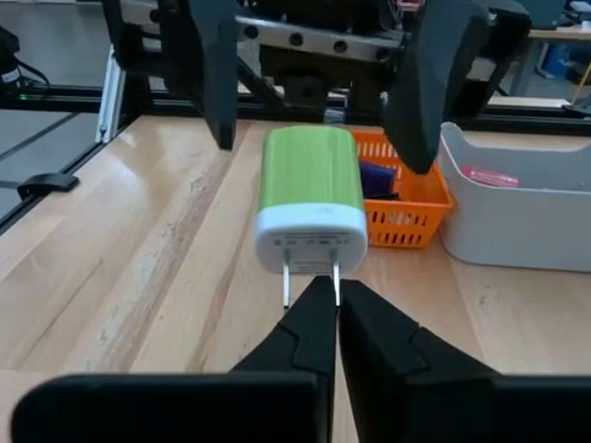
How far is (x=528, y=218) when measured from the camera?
311mm

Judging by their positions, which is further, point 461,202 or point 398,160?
point 398,160

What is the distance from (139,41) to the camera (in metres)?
0.169

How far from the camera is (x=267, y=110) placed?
0.601 meters

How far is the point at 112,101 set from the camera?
0.556 m

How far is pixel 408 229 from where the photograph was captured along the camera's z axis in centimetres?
33.6

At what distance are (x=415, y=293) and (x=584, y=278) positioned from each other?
148 mm

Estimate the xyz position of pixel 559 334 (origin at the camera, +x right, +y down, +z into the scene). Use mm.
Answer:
(189, 81, 281)

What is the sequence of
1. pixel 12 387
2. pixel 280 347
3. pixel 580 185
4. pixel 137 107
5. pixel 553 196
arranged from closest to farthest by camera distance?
pixel 280 347 → pixel 12 387 → pixel 553 196 → pixel 580 185 → pixel 137 107

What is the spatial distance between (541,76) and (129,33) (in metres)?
3.793

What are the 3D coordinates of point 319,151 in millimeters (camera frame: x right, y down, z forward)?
(6, -18, 104)

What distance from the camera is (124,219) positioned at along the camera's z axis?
0.389m

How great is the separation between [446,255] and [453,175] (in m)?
0.071

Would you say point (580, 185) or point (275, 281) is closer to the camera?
point (275, 281)

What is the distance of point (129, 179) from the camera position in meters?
0.456

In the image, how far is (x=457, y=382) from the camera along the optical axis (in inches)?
1.64

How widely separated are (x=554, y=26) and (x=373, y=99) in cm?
171.4

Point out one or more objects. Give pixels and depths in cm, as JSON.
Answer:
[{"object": "grey tray", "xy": [564, 203], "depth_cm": 29.9}, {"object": "orange tray", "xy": [410, 209], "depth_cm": 32.2}]
